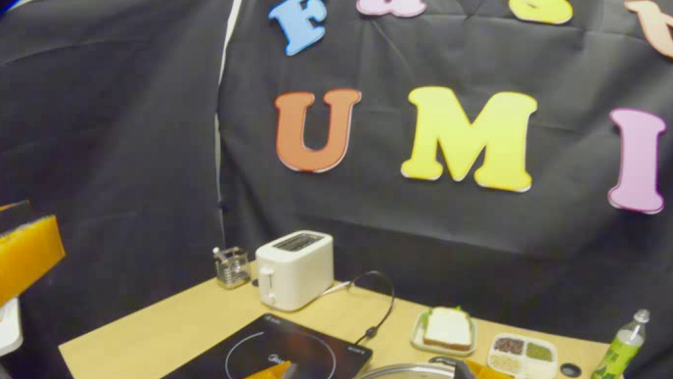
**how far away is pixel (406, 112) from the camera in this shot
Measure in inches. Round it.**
Around 37 inches.

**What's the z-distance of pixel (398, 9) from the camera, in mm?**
It's roughly 934 millimetres from the lens.

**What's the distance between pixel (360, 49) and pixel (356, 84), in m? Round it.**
Estimated: 0.16 metres.

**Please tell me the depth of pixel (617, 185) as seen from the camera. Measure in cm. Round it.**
It's 59 centimetres away.

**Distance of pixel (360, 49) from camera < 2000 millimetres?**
Yes.

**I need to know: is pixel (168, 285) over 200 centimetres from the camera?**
No.

